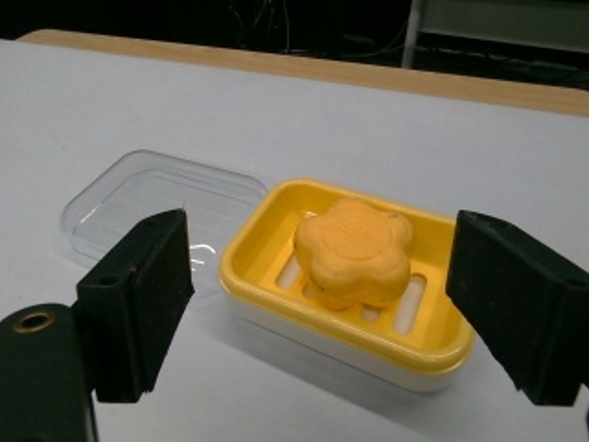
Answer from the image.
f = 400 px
- Say the depth of point (547, 220). [centimeters]
= 27.3
- From this vantage point, how far off is point (72, 85), in centimeters?
= 44.3
- In this picture, how far from the camera is point (61, 269), in centimeters?
= 25.9
- Estimate the distance between the camera and point (514, 343). [centimeters]
= 7.9
- Quick one: depth of point (157, 59), in centimeters?
= 48.2
- Which is farther out, point (192, 398) or point (205, 85)?
= point (205, 85)
